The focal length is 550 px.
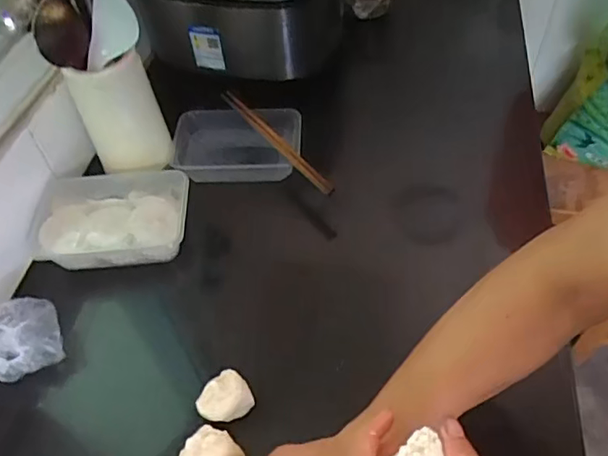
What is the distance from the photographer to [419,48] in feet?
3.719

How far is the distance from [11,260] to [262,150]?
1.053 feet

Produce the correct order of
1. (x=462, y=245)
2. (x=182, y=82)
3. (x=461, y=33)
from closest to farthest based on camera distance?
(x=182, y=82) → (x=461, y=33) → (x=462, y=245)

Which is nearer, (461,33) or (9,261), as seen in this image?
(9,261)

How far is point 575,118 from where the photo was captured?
1032 millimetres

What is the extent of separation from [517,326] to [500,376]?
43mm

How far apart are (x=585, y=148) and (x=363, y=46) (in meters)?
0.484

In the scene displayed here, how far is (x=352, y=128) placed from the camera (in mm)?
1379

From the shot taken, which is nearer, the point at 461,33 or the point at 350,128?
the point at 461,33

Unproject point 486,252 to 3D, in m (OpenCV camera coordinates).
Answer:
(0.514, 0.070, 1.537)

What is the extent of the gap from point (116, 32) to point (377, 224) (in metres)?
1.092

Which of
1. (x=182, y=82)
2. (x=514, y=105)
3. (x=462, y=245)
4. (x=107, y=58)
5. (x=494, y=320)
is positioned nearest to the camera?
(x=494, y=320)

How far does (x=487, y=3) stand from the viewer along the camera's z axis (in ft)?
3.306

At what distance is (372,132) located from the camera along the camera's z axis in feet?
4.601

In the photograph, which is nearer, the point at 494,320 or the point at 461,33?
the point at 494,320

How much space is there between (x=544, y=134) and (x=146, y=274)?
0.942 m

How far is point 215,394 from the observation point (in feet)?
1.610

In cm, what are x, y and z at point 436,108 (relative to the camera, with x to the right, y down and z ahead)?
(32.9, -29.6, 135.9)

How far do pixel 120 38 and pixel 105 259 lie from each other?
0.770 feet

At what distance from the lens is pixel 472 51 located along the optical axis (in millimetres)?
1176

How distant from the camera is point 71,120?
0.656 meters

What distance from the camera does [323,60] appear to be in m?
1.087

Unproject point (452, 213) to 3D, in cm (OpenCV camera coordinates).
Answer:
(41.1, -4.1, 150.7)
